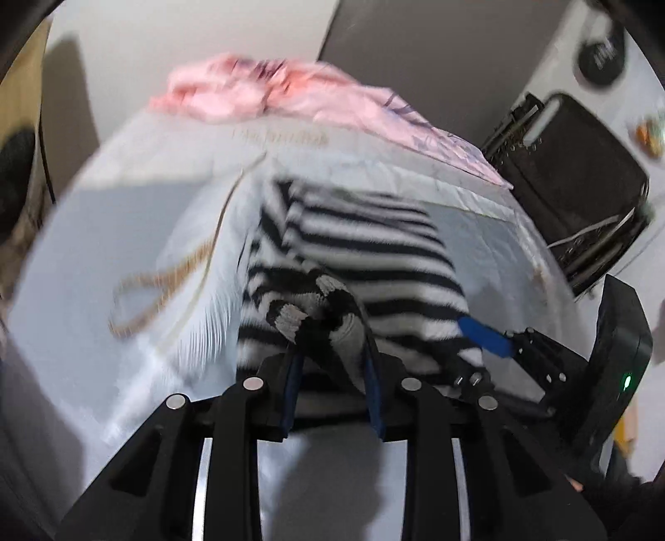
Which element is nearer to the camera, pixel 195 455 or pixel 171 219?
pixel 195 455

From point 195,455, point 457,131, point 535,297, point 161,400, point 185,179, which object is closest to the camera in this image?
point 195,455

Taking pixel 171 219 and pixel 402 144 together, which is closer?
pixel 171 219

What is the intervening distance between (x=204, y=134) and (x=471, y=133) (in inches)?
37.89

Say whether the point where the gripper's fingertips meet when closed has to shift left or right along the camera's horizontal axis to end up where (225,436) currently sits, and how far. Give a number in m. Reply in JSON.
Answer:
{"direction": "left", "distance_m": 0.027}

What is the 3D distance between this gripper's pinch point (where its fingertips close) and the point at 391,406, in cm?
6.5

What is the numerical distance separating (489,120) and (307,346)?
3.672 feet

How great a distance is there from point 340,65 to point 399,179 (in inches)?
20.22

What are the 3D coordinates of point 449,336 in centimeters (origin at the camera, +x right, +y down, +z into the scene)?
(9.1, 4.8, 17.9)

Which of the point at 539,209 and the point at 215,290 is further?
the point at 539,209

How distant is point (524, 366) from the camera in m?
0.153

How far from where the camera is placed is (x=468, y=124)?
772 mm

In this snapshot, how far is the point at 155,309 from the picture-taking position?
0.182 metres

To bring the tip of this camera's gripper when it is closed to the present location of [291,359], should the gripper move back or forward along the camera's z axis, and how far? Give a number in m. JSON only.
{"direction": "back", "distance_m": 0.040}

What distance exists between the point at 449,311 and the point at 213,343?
192mm

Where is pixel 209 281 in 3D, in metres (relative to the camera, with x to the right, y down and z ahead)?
(-0.109, 0.008, 0.214)

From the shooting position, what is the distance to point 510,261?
38.5 cm

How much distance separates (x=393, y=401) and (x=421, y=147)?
1.925ft

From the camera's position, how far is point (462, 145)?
66.2 cm

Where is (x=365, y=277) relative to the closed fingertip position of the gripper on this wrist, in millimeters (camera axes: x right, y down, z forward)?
(25, -32, 56)

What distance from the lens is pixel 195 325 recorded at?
0.612 ft

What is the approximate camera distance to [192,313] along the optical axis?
19.2cm

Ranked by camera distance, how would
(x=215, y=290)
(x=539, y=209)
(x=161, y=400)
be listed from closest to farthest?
(x=161, y=400)
(x=215, y=290)
(x=539, y=209)

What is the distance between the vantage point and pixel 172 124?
0.363m

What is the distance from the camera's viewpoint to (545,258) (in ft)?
1.485

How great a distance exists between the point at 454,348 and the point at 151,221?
32.1 centimetres

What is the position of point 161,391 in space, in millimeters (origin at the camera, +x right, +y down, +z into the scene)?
(-128, 89, 147)
